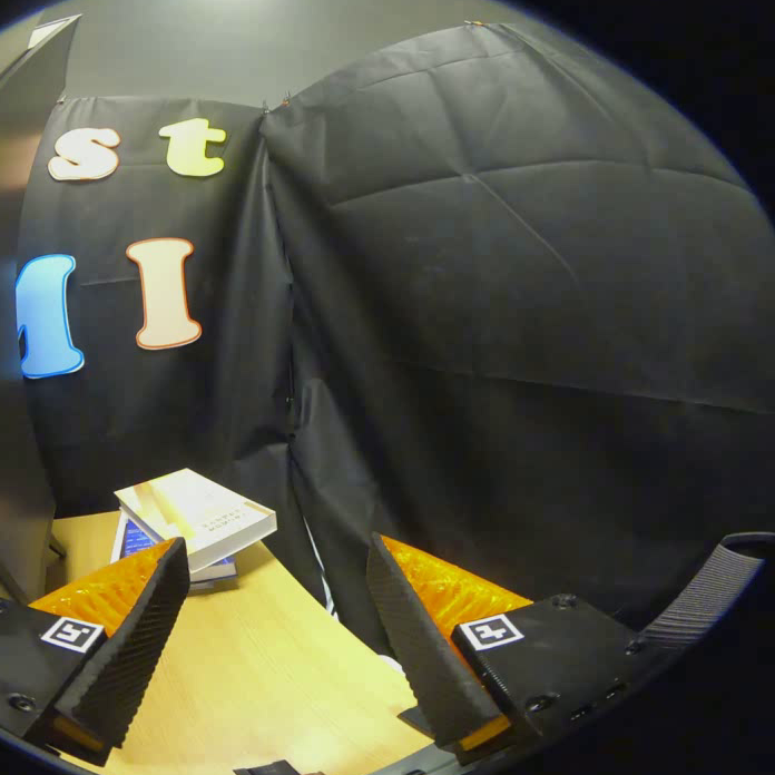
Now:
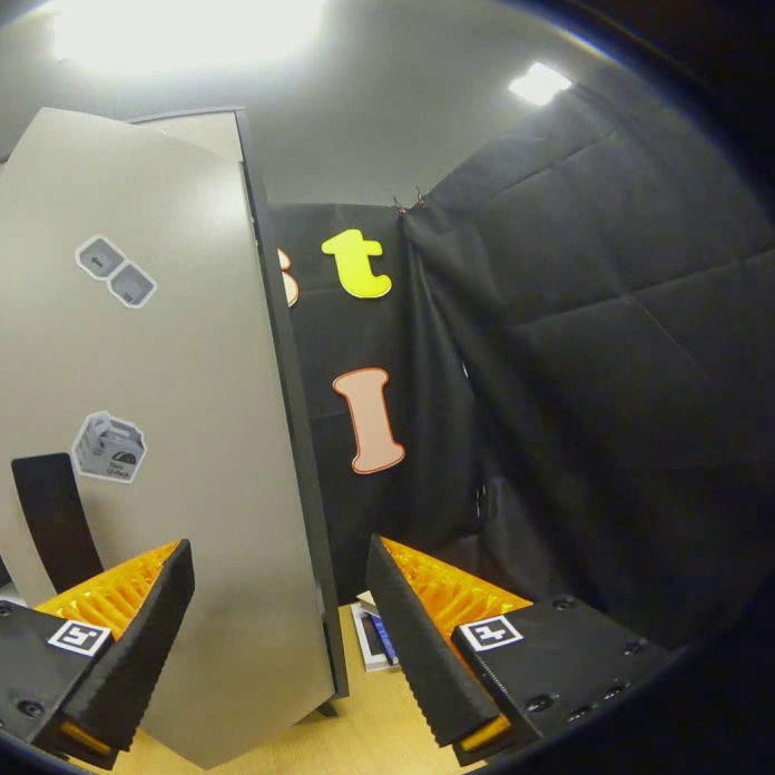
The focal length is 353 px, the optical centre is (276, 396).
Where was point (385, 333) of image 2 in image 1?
[202, 210]
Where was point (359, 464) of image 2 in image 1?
[144, 338]
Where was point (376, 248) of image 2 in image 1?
[219, 136]
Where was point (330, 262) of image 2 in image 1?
[162, 143]
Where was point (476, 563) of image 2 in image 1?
[286, 477]
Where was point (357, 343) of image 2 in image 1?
[166, 215]
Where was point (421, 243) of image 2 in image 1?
[271, 136]
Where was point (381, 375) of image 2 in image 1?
[184, 247]
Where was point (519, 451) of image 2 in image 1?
[332, 346]
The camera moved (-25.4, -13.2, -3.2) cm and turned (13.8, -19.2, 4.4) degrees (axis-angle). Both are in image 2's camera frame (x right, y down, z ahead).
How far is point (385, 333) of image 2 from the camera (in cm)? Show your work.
Match in image 1: (202, 210)
Lens distortion: too large to triangulate
Estimated depth: about 97.7 cm
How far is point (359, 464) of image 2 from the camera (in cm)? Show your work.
Match in image 1: (144, 338)
Lens distortion: too large to triangulate
Estimated depth: about 89.0 cm
